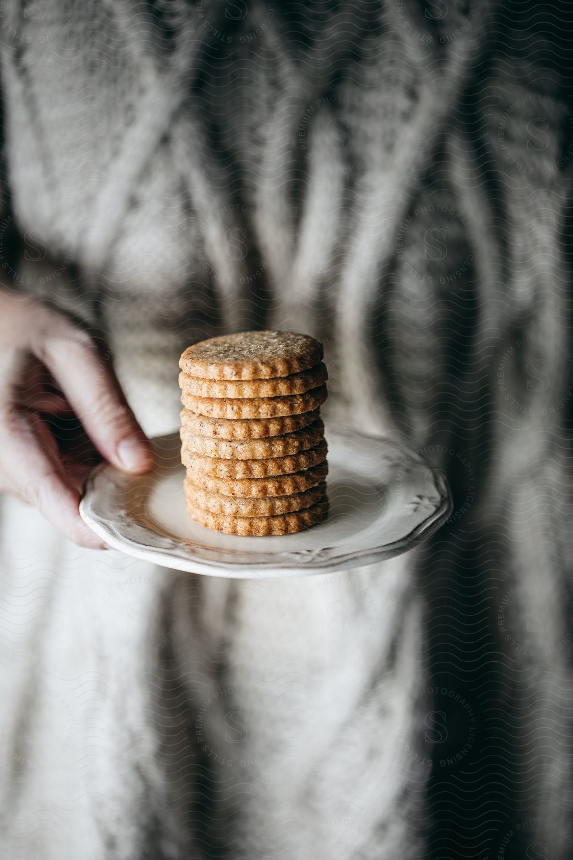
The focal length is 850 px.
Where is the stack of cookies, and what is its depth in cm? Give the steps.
Pixel: (254, 433)
Endpoints: (251, 333), (258, 534)
Size in pixels = √((258 - 251)² + (534 - 333)²) = 201 px
Actual size ≈ 8.9 cm
Distance = focal length · actual size / size in pixels = 850 · 8.9 / 201 = 37.6 cm
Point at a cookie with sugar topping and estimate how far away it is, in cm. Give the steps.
Pixel: (251, 355)
Endpoints: (180, 360), (321, 350)
Size in pixels = √((321 - 180)² + (360 - 350)²) = 141 px
Actual size ≈ 6.2 cm
Distance = focal length · actual size / size in pixels = 850 · 6.2 / 141 = 37.4 cm
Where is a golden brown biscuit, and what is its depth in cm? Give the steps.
Pixel: (255, 404)
Endpoints: (183, 404), (324, 401)
Size in pixels = √((324 - 183)² + (404 - 401)²) = 141 px
Actual size ≈ 6.1 cm
Distance = focal length · actual size / size in pixels = 850 · 6.1 / 141 = 36.8 cm
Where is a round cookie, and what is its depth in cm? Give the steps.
Pixel: (254, 384)
Endpoints: (180, 388), (324, 381)
Size in pixels = √((324 - 180)² + (388 - 381)²) = 144 px
Actual size ≈ 6.2 cm
Distance = focal length · actual size / size in pixels = 850 · 6.2 / 144 = 36.6 cm
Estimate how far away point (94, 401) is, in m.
0.421
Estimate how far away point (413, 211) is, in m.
0.423
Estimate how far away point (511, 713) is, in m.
0.489
